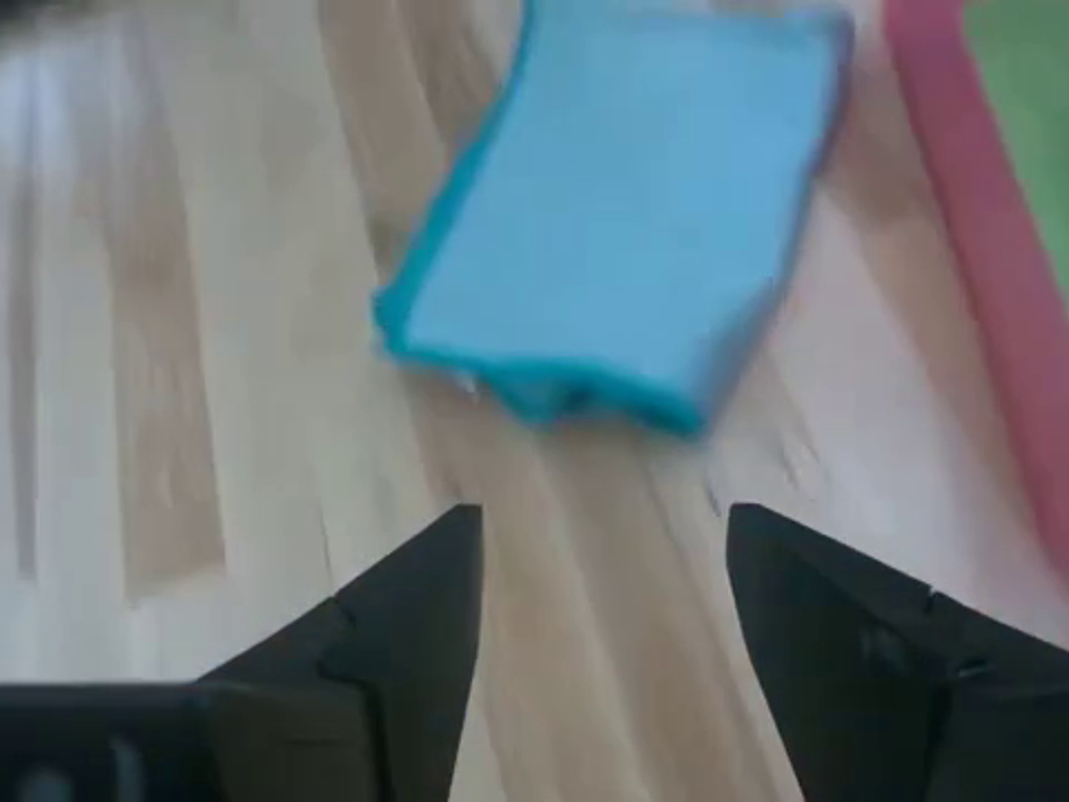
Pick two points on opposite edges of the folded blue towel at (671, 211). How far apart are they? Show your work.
Actual span ~ 13.6 cm
Edge pixels: (484, 122), (792, 268)
Apparent span = sqrt((792 - 484)**2 + (268 - 122)**2) = 341 px
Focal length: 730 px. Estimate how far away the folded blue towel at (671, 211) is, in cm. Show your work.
Distance = focal length * actual span / apparent span = 730 * 13.6 / 341 = 29.1 cm
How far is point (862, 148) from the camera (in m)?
0.270
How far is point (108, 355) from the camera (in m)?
0.333
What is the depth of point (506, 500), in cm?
25.9
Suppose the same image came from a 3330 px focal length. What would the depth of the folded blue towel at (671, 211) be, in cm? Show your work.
Distance = focal length * actual span / apparent span = 3330 * 13.6 / 341 = 132.8 cm
